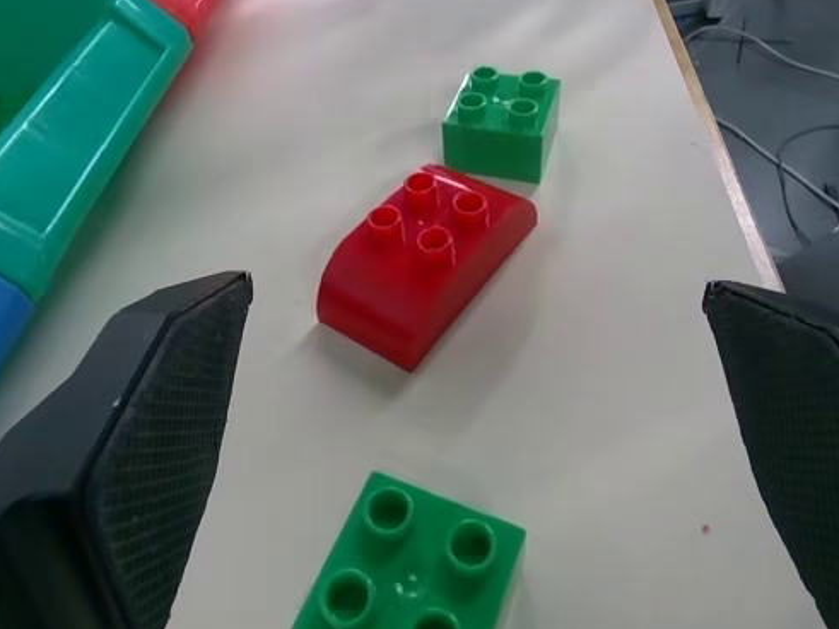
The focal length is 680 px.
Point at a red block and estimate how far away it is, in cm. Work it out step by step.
Position in the image: (405, 272)
Edges: (369, 214), (471, 300)
Size in the image = sqrt((471 - 369)^2 + (300 - 214)^2) = 133 px
Physical size: about 3.5 cm
Distance = focal length * physical size / size in the image = 680 * 3.5 / 133 = 17.9 cm
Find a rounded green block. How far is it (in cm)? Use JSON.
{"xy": [98, 57], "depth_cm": 20.9}
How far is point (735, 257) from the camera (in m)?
0.189
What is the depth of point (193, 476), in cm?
7.8
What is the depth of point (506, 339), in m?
0.178
